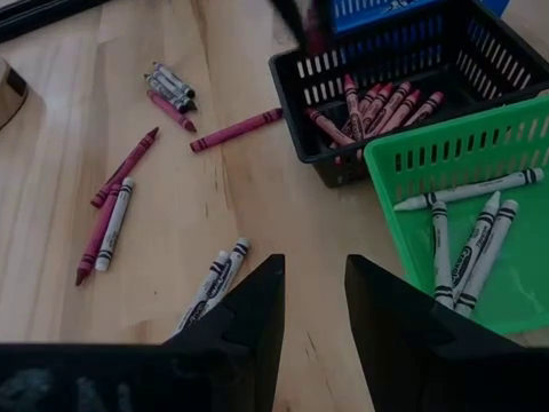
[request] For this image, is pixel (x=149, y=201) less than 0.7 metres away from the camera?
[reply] yes
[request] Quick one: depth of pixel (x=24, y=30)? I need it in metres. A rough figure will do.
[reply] Roughly 0.57 metres.
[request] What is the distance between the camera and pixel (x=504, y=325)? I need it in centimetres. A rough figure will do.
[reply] I'd estimate 14 centimetres.
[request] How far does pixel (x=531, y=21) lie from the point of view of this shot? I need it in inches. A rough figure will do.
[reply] I'd estimate 12 inches.
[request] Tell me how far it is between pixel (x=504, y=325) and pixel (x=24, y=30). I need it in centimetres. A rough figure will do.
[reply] That's roughly 70 centimetres.
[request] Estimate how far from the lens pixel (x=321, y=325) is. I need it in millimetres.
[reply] Close to 216 millimetres.
